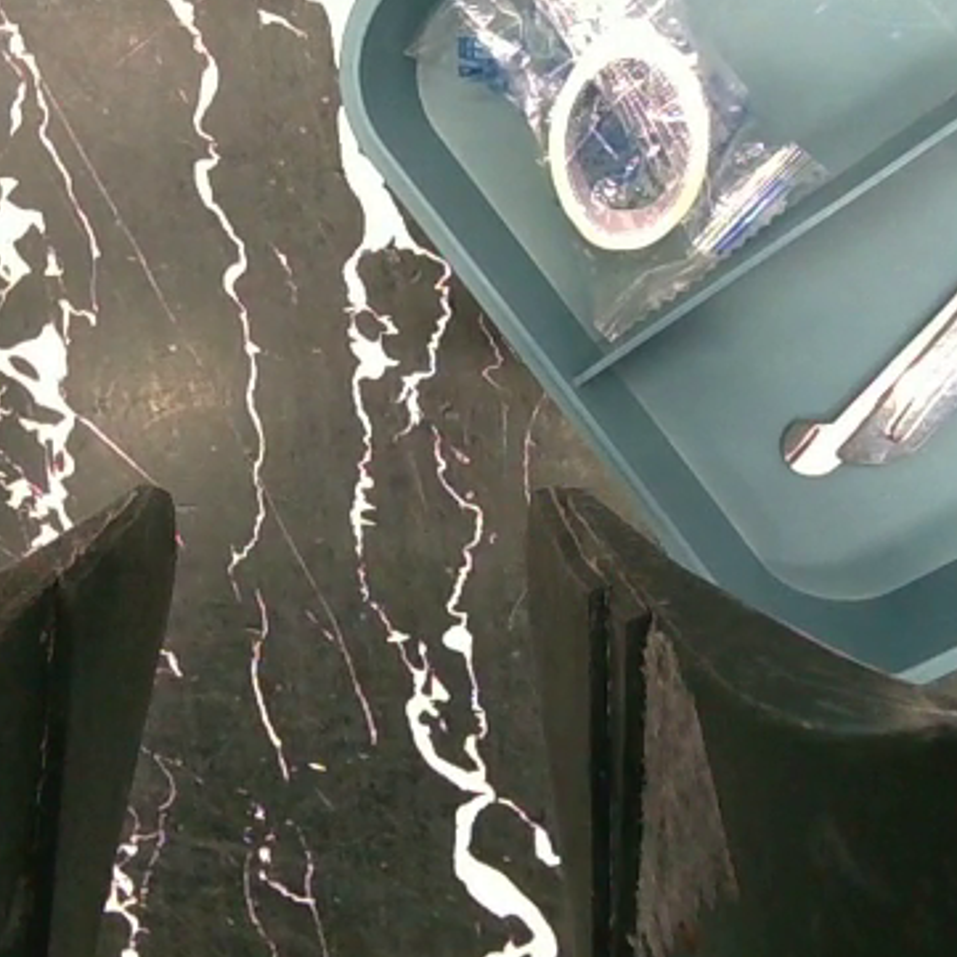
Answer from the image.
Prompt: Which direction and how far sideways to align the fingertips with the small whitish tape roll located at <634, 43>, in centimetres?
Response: 4.8 cm right, more or less.

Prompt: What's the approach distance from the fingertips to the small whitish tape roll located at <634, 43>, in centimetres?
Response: Estimated 7.3 cm.

